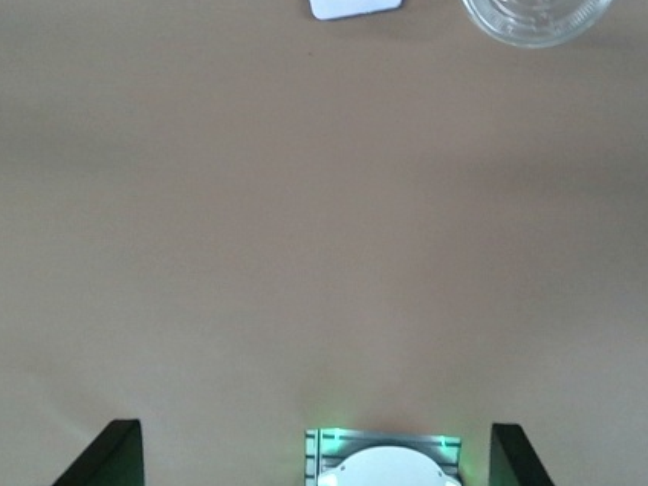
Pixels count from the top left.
1. The surface at [303, 300] vs the surface at [512, 130]: how much deeper into the scene is the first in mm?
121 mm.
2. How far does the surface at [503, 447] sit from the surface at [596, 245] in mm?
511 mm.
3. Is the surface at [225, 280] in excess of 320 mm from the lens? Return a boolean.
True
4. Tell me the distance from the camera to the surface at [419, 129]. (Unit: mm)
537 mm.
5. Could you work out the distance between the surface at [419, 129] and the surface at [512, 130] in mm?
85 mm.
